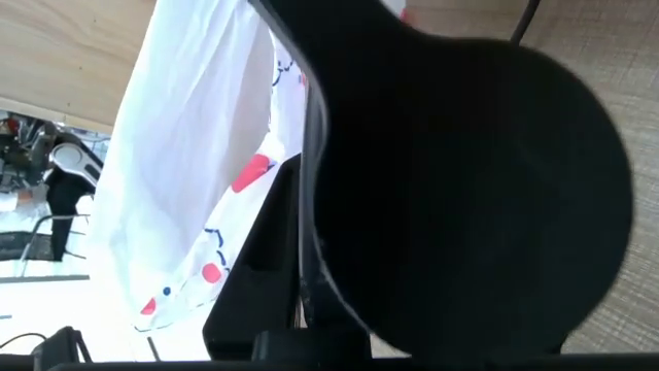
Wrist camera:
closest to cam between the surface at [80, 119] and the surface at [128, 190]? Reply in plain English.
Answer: In the depth comparison of the surface at [80, 119] and the surface at [128, 190], the closer one is the surface at [128, 190].
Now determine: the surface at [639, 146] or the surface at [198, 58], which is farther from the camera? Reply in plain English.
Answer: As for the surface at [639, 146] and the surface at [198, 58], the farther away is the surface at [198, 58].
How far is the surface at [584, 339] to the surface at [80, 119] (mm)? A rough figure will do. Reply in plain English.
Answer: A straight line from the surface at [584, 339] to the surface at [80, 119] would be 726 millimetres long.
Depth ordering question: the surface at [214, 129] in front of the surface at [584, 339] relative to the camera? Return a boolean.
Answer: False
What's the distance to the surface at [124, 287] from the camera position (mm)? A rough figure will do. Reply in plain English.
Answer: From the lens, the surface at [124, 287] is about 296 millimetres away.
